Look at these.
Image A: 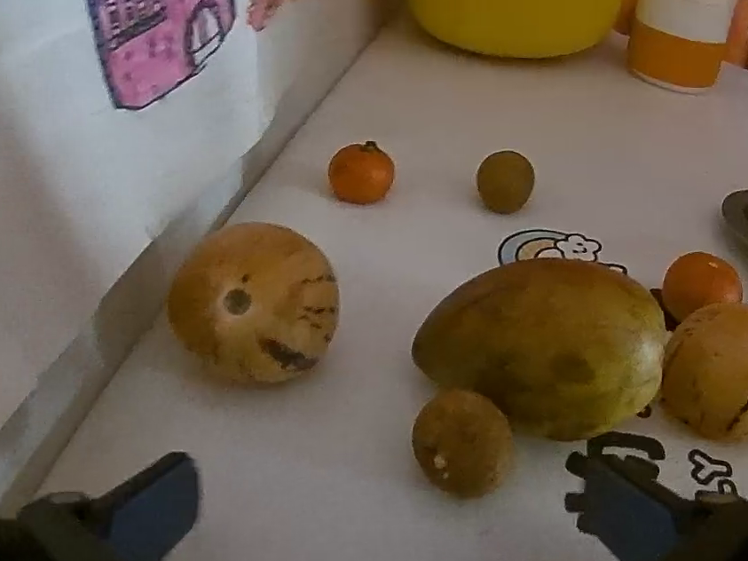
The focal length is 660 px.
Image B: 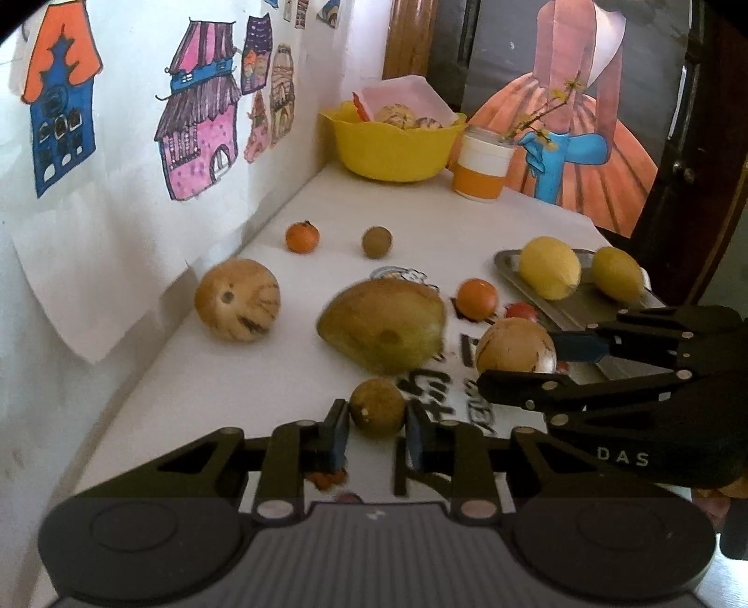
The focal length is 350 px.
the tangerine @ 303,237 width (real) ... 30 millimetres
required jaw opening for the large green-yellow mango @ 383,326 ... 63 millimetres
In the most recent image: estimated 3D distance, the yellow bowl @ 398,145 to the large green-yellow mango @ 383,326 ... 325 millimetres
